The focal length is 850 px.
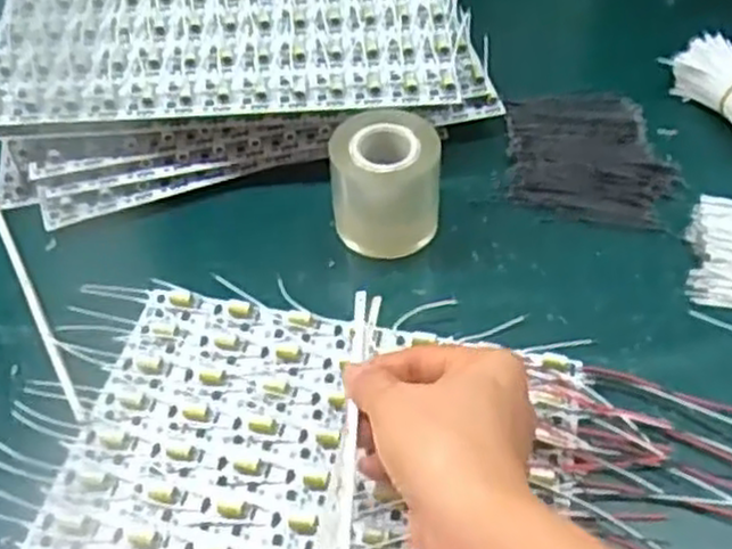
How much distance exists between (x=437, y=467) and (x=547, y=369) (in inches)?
5.84

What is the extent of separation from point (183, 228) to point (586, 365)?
251 mm

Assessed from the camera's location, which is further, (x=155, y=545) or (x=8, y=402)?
(x=8, y=402)

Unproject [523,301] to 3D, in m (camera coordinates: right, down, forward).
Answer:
(0.090, 0.015, 0.482)

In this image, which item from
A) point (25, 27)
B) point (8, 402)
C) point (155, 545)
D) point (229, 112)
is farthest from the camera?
point (25, 27)

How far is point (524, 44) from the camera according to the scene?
3.302 feet

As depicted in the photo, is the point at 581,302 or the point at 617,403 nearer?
the point at 617,403

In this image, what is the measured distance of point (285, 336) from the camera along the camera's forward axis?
0.466 m

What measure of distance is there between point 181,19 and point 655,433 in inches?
15.24

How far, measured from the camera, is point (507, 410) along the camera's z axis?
33.7 cm

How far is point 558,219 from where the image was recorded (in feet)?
1.687

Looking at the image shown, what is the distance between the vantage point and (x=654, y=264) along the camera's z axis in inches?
19.24

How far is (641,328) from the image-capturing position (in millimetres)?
463

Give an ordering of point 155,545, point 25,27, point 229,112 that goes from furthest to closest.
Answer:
point 25,27, point 229,112, point 155,545

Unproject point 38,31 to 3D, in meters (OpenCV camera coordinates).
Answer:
(-0.212, -0.157, 0.555)

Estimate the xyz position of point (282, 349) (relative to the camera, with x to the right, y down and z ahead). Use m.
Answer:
(-0.045, 0.040, 0.458)

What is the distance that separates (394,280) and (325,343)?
60 mm

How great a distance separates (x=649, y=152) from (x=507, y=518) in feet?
1.078

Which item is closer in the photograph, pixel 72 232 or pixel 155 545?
pixel 155 545

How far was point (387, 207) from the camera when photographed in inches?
18.80

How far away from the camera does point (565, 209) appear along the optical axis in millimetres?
517

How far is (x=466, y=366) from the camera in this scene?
355mm

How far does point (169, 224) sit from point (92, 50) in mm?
124
